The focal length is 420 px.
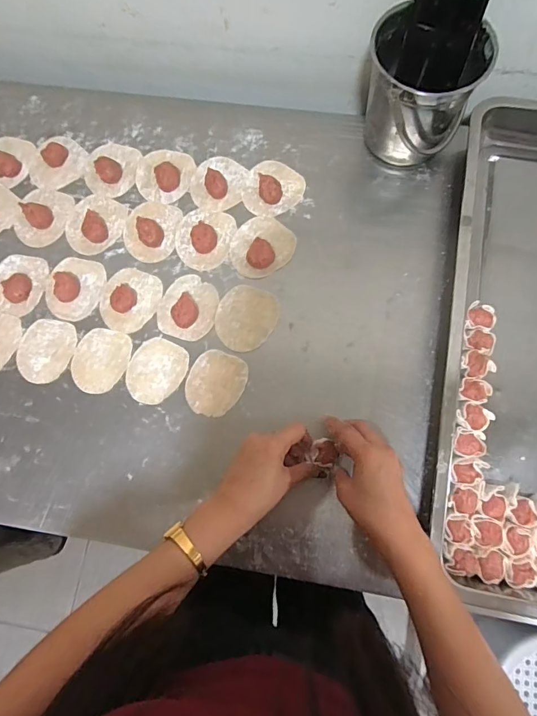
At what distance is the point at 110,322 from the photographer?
21.11 inches

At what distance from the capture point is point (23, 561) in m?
1.070

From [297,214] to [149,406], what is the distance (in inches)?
12.23

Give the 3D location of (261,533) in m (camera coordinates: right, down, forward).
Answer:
(-0.008, 0.194, 0.473)

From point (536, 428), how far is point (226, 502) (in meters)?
0.358

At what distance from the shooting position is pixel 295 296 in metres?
0.531

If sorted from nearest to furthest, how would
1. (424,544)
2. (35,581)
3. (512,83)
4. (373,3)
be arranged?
(424,544)
(373,3)
(512,83)
(35,581)

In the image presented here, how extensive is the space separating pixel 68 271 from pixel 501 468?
57.6cm

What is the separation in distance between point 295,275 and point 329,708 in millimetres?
428

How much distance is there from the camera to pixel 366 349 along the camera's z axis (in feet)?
1.683

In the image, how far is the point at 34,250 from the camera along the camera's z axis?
56.6 centimetres

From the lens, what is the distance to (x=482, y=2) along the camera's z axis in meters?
0.433

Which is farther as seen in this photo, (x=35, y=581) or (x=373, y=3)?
(x=35, y=581)

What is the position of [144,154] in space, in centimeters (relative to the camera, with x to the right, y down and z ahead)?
(-17.4, -28.7, 58.9)

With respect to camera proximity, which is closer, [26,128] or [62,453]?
[62,453]

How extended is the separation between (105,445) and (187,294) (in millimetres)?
206

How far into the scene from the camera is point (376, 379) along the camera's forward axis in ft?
1.662

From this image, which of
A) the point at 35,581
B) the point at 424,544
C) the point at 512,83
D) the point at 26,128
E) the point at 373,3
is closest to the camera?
the point at 424,544

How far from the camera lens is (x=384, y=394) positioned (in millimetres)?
503

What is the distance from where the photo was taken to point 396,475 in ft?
1.310

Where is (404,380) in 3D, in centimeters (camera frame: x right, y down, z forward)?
(16.3, 2.6, 50.2)

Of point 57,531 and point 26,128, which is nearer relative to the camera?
point 57,531

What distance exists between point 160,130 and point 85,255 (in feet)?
0.705
